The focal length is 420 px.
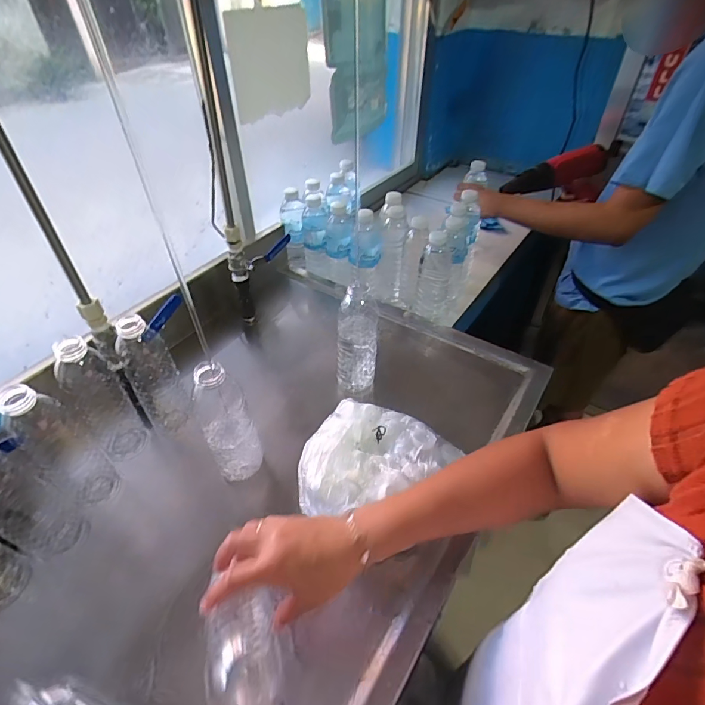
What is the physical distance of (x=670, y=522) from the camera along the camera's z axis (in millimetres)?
239

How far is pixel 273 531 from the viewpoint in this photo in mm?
398

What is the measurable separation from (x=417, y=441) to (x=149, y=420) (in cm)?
40.1

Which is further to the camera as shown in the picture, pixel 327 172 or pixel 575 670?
pixel 327 172

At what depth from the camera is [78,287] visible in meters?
0.53

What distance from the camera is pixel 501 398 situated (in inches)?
28.16

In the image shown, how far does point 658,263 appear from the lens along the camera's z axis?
0.83 metres

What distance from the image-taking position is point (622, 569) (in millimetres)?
251

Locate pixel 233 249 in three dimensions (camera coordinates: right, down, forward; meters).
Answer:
(-0.202, -0.175, 0.711)

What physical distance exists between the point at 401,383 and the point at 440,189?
2.738ft

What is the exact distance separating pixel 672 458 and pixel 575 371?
91.1 cm

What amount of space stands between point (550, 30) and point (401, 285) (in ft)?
2.73

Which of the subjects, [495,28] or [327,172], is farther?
[495,28]

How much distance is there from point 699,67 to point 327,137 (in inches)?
27.16

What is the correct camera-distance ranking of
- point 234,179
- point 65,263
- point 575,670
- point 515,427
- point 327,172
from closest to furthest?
point 575,670 → point 65,263 → point 515,427 → point 234,179 → point 327,172

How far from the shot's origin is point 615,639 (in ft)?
0.75

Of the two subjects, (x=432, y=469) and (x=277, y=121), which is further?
(x=277, y=121)

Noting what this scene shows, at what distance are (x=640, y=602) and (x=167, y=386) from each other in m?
0.60

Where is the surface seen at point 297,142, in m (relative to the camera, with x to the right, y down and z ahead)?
(-0.124, -0.473, 0.944)

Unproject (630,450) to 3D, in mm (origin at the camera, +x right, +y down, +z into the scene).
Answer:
(206, 73, 310)

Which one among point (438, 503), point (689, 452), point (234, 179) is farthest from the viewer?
point (234, 179)

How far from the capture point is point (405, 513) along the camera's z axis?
394mm

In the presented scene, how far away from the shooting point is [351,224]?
0.85 m
